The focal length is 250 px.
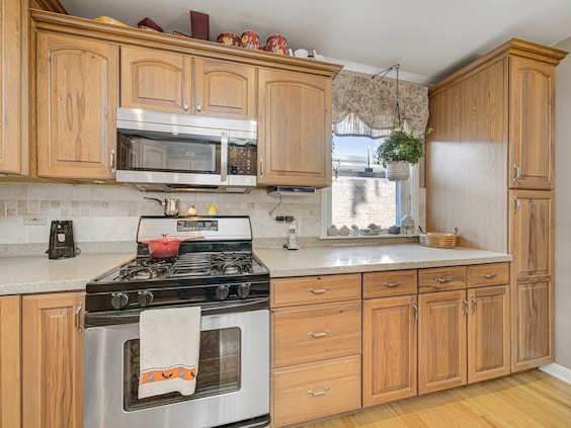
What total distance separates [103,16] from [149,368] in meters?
2.07

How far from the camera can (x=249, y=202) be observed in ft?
6.71

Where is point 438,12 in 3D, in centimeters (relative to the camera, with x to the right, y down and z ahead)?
(103, -136, 176)

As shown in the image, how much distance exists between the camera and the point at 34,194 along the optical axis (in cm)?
163

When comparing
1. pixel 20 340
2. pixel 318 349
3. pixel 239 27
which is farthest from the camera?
pixel 239 27

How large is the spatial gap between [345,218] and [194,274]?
1579 mm

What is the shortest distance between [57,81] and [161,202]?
89 cm

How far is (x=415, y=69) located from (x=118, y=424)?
3.31m

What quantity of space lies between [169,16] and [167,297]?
1.84 meters

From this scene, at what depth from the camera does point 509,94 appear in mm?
1950

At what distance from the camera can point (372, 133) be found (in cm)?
244

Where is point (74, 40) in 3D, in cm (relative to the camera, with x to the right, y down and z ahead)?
(-120, -98, 139)

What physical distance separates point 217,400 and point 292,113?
1.78m

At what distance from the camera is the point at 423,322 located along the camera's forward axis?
1.69 meters

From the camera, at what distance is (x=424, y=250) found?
6.96 feet

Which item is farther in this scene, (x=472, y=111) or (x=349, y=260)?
(x=472, y=111)

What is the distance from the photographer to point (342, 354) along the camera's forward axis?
1514 millimetres

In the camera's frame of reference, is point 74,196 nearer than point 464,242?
Yes

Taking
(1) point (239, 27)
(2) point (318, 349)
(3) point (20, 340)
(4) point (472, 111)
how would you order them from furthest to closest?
(4) point (472, 111)
(1) point (239, 27)
(2) point (318, 349)
(3) point (20, 340)

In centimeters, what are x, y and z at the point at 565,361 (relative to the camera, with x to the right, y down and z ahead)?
(211, 112, 202)

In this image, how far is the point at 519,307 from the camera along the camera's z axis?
6.43ft

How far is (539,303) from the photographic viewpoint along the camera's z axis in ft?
6.65

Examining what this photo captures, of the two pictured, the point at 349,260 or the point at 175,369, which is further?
the point at 349,260
